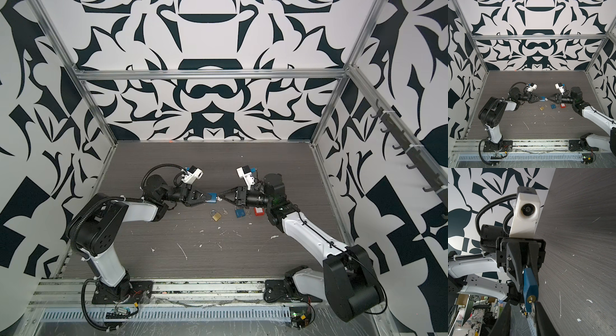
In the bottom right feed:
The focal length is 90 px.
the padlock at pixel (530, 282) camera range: 10 centimetres.
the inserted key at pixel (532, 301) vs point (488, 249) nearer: The inserted key at pixel (532, 301).
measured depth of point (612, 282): 23 centimetres.
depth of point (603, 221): 28 centimetres.
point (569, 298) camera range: 31 centimetres.
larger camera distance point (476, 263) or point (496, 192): Point (496, 192).
